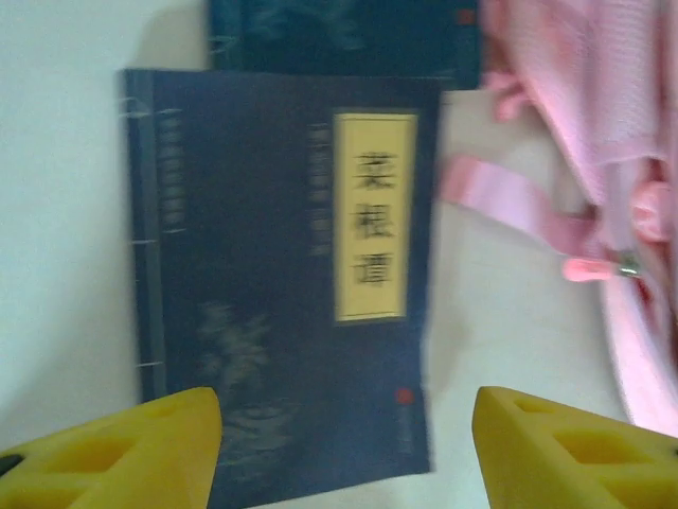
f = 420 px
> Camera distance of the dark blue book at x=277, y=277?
7.1 inches
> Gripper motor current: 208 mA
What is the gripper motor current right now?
The gripper motor current is 208 mA.
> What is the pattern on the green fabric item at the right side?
The fabric item there is pink, not green.
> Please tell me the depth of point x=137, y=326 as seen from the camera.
6.6 inches
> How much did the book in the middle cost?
I can't tell the book's price from a photo.
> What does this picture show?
A dark blue book with Chinese characters on a yellow label lies on a pale surface between two yellow gripper fingers, with part of another dark book above it and a pink fabric item on the right.
